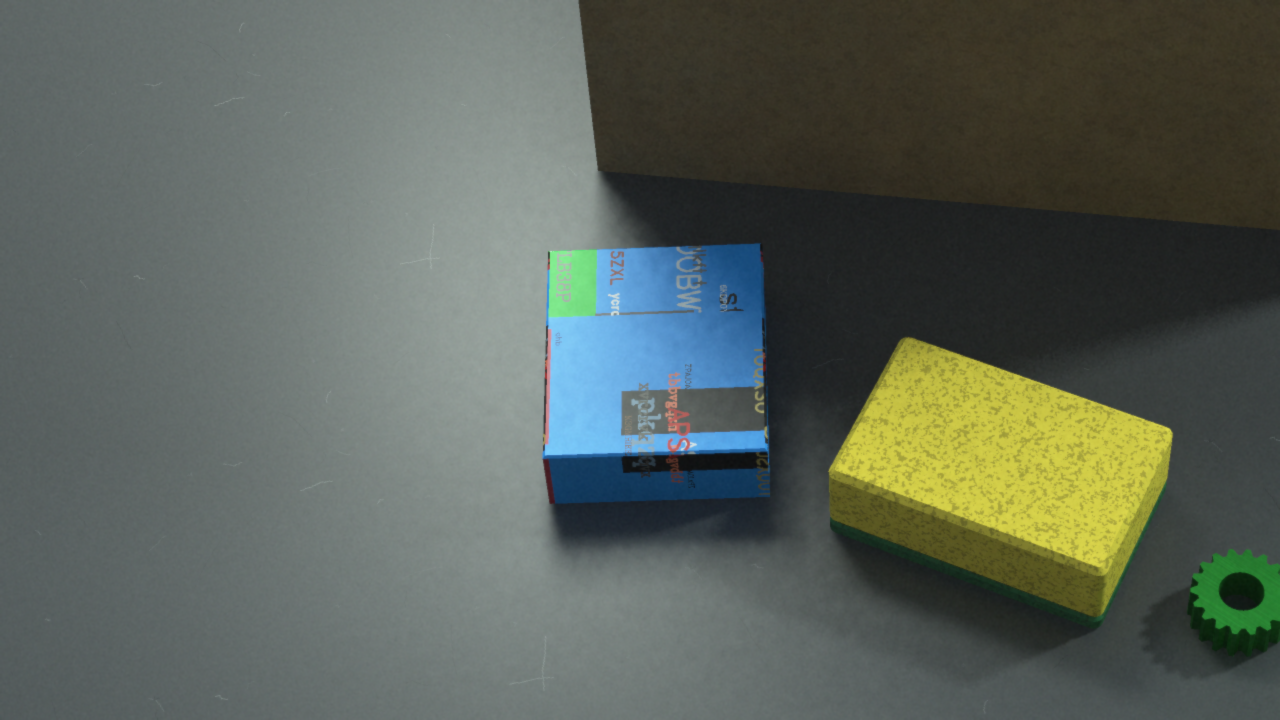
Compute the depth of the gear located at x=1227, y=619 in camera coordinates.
97.4 cm
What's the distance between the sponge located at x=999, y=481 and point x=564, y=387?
14.5 cm
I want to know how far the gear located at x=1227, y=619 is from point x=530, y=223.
28.4 cm
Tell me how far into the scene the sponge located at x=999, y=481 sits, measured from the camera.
98.5 cm
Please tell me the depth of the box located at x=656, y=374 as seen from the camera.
102.5 cm
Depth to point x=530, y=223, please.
110.1 cm
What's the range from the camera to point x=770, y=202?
110.0 cm
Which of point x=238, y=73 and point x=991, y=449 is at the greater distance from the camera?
Point x=238, y=73
